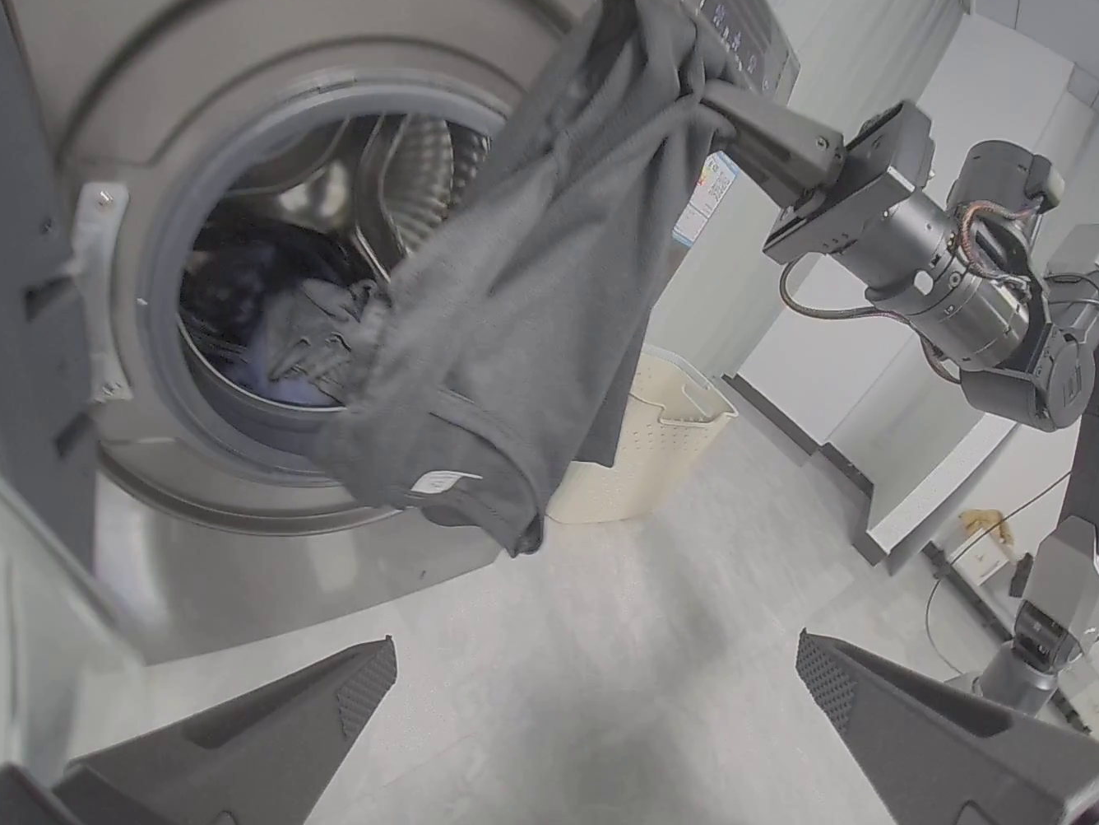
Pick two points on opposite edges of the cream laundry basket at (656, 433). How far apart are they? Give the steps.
Real size ~ 44.6 cm
Endpoints: (602, 521), (696, 371)
Size in the image = sqrt((696 - 602)**2 + (521 - 371)**2) = 177 px
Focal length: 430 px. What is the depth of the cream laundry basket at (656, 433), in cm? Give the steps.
Distance from the camera = focal length * real size / size in the image = 430 * 44.6 / 177 = 108.4 cm
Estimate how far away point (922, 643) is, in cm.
132.0
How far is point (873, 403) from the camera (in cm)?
220.4
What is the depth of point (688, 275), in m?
1.463
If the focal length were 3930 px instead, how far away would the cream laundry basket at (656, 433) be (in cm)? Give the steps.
Distance from the camera = focal length * real size / size in the image = 3930 * 44.6 / 177 = 990.3 cm
